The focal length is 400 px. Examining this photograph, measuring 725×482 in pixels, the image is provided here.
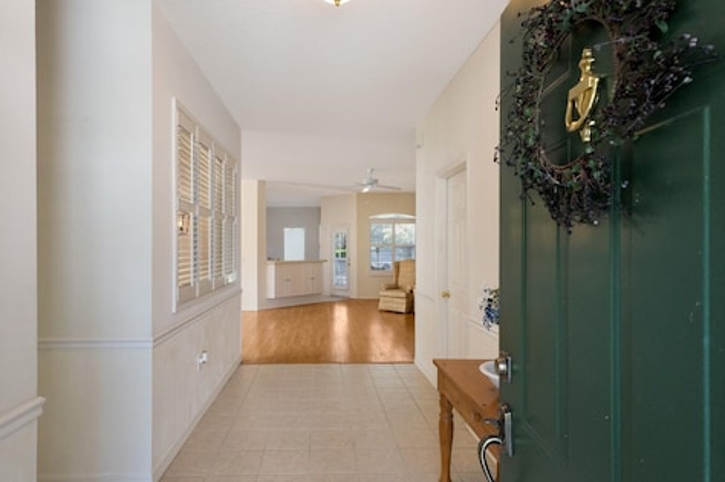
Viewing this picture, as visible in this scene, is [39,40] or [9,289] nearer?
[9,289]

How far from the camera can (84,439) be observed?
7.10 feet

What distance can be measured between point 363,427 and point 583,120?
2861mm

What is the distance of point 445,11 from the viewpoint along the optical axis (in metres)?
2.40

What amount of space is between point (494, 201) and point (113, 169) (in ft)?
7.42

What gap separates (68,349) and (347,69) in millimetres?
2661

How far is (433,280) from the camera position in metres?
4.05

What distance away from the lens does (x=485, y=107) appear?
8.93 ft

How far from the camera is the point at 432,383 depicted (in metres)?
3.99

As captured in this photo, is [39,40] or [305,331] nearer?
[39,40]

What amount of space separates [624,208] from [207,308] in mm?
3143

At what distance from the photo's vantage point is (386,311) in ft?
28.1

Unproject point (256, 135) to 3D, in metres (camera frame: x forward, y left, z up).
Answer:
(4.94, 1.34, 1.31)

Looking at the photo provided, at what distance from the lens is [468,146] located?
305 centimetres

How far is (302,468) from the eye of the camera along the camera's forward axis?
245cm

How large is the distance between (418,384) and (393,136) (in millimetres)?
2945

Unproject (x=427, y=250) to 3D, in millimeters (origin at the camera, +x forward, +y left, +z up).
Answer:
(4262, -665, -100)

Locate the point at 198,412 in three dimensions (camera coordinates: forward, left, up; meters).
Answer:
(3.01, 1.27, -1.32)

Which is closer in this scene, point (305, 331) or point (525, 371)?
point (525, 371)

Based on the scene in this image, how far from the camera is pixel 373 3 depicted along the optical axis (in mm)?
2289

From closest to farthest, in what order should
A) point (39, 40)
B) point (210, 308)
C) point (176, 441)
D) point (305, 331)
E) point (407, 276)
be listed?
point (39, 40), point (176, 441), point (210, 308), point (305, 331), point (407, 276)

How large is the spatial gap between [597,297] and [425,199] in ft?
11.7

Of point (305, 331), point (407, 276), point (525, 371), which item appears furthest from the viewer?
point (407, 276)
